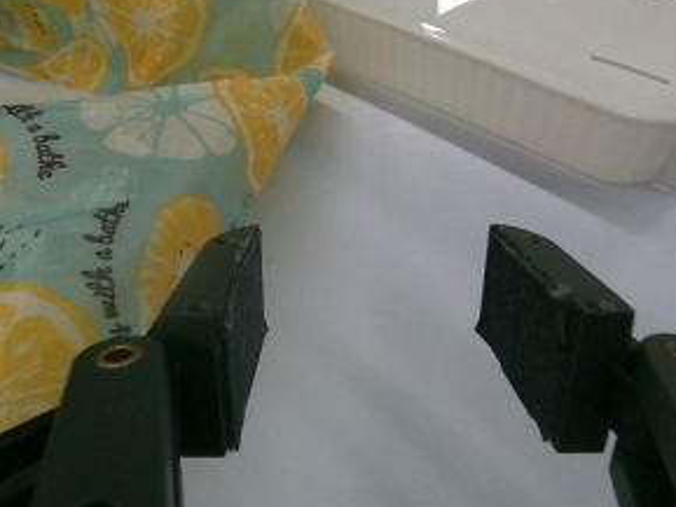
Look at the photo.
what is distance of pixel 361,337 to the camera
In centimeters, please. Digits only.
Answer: 17.6
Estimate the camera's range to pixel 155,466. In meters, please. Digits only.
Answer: 0.052
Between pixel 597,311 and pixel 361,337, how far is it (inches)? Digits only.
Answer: 4.4
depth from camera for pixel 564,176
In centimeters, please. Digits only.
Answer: 20.2
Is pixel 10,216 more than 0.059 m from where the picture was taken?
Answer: Yes
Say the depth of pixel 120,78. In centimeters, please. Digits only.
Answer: 22.6
